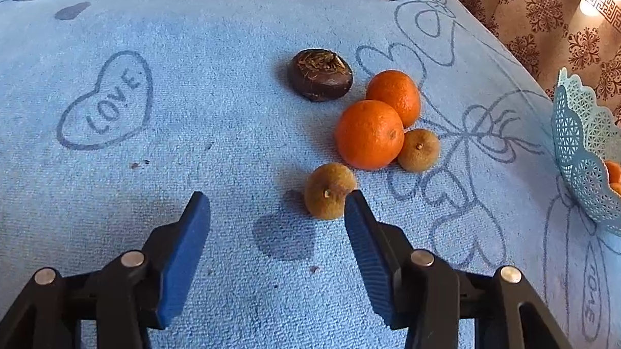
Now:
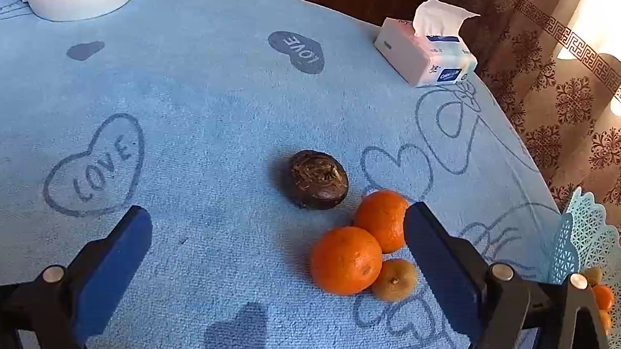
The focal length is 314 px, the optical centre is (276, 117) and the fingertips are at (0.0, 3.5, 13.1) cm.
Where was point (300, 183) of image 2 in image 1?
[309, 75]
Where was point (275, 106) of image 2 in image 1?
[266, 23]
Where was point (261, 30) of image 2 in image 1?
out of view
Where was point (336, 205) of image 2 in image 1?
[345, 92]
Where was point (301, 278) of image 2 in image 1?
[331, 161]
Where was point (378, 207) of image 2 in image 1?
[387, 82]
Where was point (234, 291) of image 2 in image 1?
[271, 183]
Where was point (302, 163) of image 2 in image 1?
[305, 58]
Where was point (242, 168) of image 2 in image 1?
[249, 75]
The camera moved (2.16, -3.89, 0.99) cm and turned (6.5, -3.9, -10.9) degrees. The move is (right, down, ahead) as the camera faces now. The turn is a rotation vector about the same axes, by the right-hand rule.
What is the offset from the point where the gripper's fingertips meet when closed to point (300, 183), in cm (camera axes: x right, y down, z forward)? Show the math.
Same point in image 1: (309, 75)
Lens distortion: small
Without the rotation = (309, 75) rotated by (-6.5, 3.9, 10.9) degrees = (334, 119)
Shift in y = 119 - 183 = -64 px
Pixels from centre = 119 - 117 = 2 px
Depth = (focal length * move down - pixels from centre * move ahead) / shift = (314 * (-3.89) - 2 * 0.99) / (-64) = (-1221.46 - 1.98) / (-64) = -1223.44 / (-64) = 19.1 cm
Right of the camera = (x - centre x) * depth / focal length = (300 - 276) * 19.1 / 314 = 1.5 cm
Down from the camera = (y - centre y) * depth / focal length = (183 - 117) * 19.1 / 314 = 4.0 cm
From the fingertips = (right, down, depth) - fingertips = (1.5, 4.0, 19.1) - (0.0, 3.5, 13.1) = (1.5, 0.5, 6.0) cm
Is that point where the fingertips would close? no
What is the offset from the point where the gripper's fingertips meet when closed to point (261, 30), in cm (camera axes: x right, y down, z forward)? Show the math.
Same point in image 1: out of view, so can't triangulate
Depth by eye: about 34.1 cm
Right of the camera: about -1.7 cm
Down from the camera: about -9.6 cm
From the fingertips = (right, down, depth) - fingertips = (-1.7, -9.6, 34.1) - (0.0, 3.5, 13.1) = (-1.7, -13.1, 21.0) cm
Is that point where the fingertips would close? no
